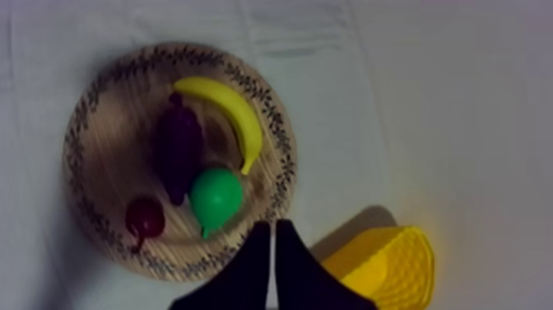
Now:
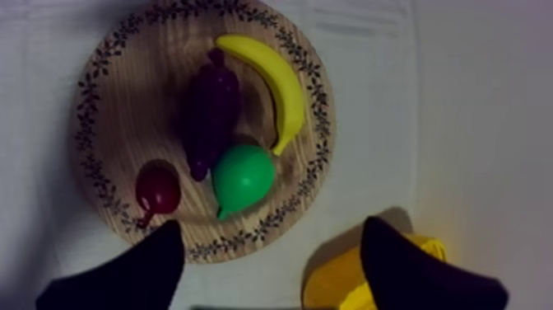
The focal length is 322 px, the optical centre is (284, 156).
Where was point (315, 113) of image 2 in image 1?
[274, 132]
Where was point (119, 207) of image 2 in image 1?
[114, 238]
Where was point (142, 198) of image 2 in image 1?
[132, 227]
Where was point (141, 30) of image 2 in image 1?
[109, 88]
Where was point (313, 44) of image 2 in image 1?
[260, 72]
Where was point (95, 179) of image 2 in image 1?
[90, 216]
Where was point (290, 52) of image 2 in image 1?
[240, 83]
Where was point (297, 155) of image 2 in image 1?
[264, 172]
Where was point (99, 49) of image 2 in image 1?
[77, 109]
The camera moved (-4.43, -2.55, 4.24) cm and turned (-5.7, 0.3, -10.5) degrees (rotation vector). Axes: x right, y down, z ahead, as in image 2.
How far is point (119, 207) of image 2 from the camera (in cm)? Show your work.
In image 1: (114, 238)
Lens distortion: too large to triangulate
Estimated depth ~ 29.4 cm
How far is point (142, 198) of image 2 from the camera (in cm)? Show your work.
In image 1: (132, 227)
Lens distortion: too large to triangulate
Estimated depth ~ 27.9 cm
